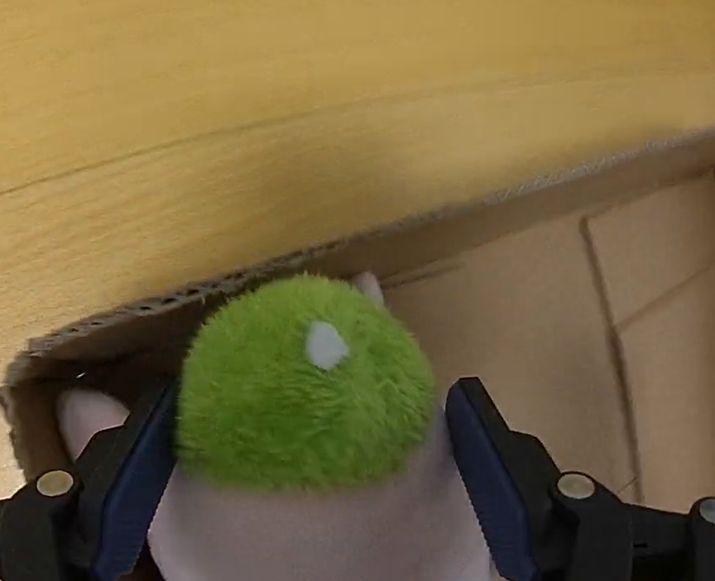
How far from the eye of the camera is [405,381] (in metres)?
0.113

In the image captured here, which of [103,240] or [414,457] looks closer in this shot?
[414,457]

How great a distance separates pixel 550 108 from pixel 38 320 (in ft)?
0.925

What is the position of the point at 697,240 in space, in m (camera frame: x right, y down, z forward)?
(0.235, -0.028, 0.292)

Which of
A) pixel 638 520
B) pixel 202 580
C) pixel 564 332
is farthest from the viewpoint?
pixel 564 332

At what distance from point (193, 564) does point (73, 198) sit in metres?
0.147

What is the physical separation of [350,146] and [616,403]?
0.199 metres

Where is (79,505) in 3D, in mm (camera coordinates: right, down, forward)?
(-46, 38, 71)

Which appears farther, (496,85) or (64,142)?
(496,85)

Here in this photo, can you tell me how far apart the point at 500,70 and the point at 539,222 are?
0.295 feet

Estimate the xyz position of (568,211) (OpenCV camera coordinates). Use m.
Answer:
(0.109, -0.038, 0.243)

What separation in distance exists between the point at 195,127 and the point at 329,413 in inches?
5.83

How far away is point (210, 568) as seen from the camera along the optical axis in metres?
0.104

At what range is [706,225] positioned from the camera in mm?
298

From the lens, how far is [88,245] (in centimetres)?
18.0

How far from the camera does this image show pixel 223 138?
0.664 ft

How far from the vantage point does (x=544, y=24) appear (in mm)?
276

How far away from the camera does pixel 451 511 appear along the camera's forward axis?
0.114 m

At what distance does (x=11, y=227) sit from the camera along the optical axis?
0.168m

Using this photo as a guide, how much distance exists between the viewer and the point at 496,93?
253mm

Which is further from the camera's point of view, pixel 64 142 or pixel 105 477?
pixel 64 142

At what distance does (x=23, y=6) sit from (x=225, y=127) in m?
0.123

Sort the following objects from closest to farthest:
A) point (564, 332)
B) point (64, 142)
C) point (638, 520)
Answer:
point (638, 520)
point (64, 142)
point (564, 332)
